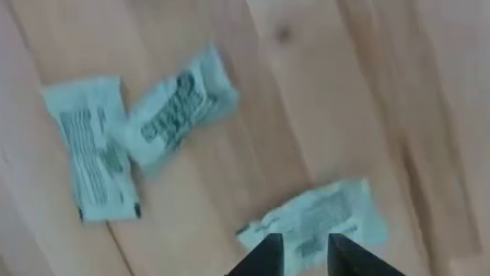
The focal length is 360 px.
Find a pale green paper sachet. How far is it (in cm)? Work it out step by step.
Location: (82, 102)
Edges: (80, 80), (102, 220)
Span in the image = sqrt((102 - 80)^2 + (220 - 80)^2) = 142 px
Real span ≈ 6.0 cm
Depth = focal length * real span / span in the image = 360 * 6.0 / 142 = 15.2 cm
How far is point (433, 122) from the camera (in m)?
0.135
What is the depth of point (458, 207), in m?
0.143
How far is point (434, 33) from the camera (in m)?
0.127
